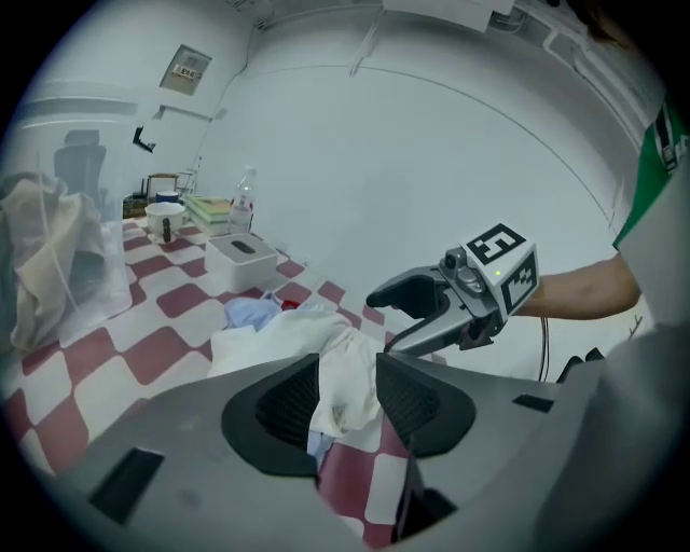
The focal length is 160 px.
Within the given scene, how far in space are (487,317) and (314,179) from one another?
55.18 inches

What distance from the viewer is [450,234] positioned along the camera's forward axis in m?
0.998

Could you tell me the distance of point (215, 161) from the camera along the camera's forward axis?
4.744 feet

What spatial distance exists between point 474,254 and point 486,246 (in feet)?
0.055

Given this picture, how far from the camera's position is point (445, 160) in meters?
0.864

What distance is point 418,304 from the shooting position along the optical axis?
0.745 feet

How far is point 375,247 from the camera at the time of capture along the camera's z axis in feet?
3.931

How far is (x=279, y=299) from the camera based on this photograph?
32.9cm

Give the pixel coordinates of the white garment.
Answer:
(340, 377)

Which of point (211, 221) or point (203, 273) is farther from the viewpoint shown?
point (211, 221)

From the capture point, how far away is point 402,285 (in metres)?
0.218

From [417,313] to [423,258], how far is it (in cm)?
98.7

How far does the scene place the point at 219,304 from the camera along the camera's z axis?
0.244 m

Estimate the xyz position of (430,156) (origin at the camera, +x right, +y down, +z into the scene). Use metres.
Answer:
(0.555, -0.800, 0.891)

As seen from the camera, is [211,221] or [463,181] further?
[463,181]

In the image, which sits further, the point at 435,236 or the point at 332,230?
the point at 332,230

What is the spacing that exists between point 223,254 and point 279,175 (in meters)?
1.386

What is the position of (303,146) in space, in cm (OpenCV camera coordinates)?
(-37.7, -108.5, 113.4)
